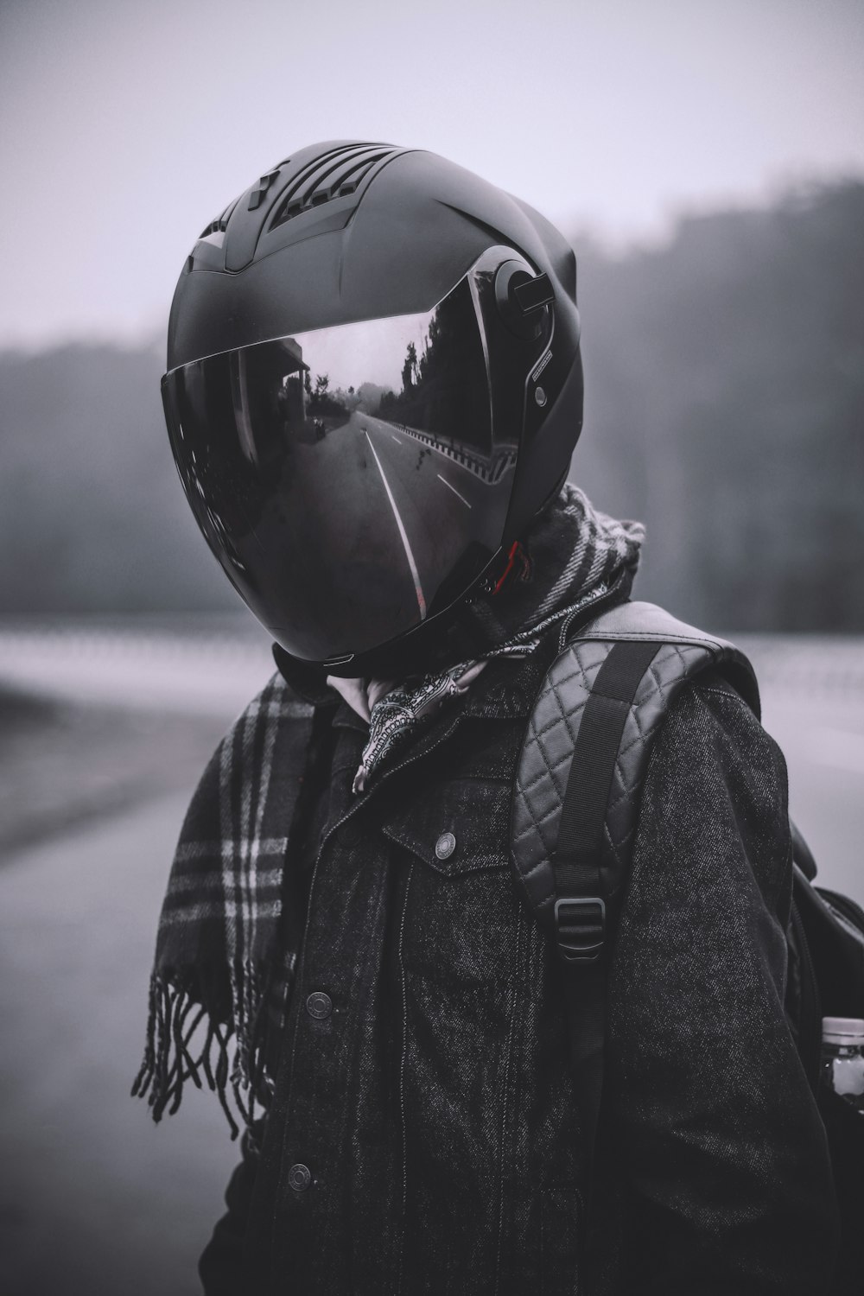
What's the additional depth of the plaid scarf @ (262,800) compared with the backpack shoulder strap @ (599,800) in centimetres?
21.0
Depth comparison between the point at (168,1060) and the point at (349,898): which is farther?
point at (168,1060)
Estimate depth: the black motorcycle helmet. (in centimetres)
58.2
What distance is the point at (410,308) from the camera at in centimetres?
58.9
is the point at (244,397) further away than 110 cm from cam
No
